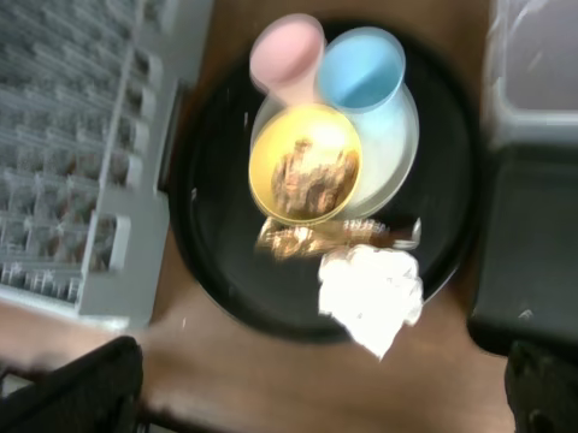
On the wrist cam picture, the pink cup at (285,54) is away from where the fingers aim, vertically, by 56 mm up.
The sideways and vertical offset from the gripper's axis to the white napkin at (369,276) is 40 mm to the right and 118 mm down.
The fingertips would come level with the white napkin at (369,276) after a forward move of 216 mm.
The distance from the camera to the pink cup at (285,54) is 380 mm.
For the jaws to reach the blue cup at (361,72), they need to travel 35 mm to the right, 41 mm up and 316 mm forward.
